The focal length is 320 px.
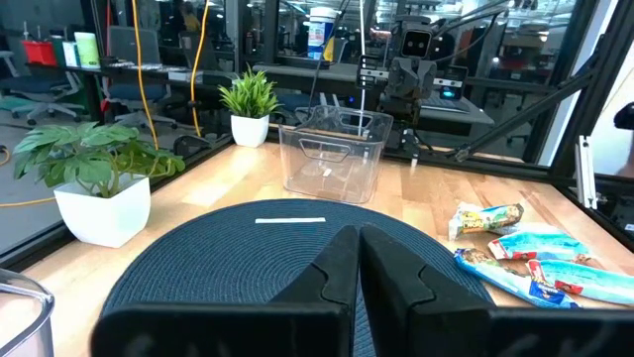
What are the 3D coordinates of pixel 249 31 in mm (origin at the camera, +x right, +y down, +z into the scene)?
(-695, -1480, 3136)

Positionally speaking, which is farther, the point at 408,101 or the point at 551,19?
the point at 551,19

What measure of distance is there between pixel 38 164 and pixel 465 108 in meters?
1.107

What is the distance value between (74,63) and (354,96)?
223.5 centimetres

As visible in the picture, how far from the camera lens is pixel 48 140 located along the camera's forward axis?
299 mm

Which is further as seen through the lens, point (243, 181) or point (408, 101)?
point (408, 101)

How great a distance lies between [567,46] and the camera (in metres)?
3.264

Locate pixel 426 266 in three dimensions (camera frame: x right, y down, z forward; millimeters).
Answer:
(24, 19, 73)

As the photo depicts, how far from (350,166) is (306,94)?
2.161 ft

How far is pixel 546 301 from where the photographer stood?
32.7 centimetres

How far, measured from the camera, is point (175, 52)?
3.346 m

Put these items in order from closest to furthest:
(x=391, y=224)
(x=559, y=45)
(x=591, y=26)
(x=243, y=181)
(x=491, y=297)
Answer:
(x=491, y=297)
(x=391, y=224)
(x=243, y=181)
(x=591, y=26)
(x=559, y=45)

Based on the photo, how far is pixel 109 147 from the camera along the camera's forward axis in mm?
339

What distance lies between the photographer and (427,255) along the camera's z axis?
0.404 meters

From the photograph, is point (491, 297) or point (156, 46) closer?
point (491, 297)

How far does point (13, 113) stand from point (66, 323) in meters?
4.822

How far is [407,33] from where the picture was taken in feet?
1.755

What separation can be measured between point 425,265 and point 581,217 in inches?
25.78

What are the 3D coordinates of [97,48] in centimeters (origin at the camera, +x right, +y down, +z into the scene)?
(-156.7, -94.2, 223.3)

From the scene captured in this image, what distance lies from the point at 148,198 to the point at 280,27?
3.030 feet

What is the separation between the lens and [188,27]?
3.361 m

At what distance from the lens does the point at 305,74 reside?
104.9 cm

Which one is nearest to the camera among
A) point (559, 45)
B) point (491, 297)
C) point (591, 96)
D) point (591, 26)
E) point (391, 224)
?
point (491, 297)
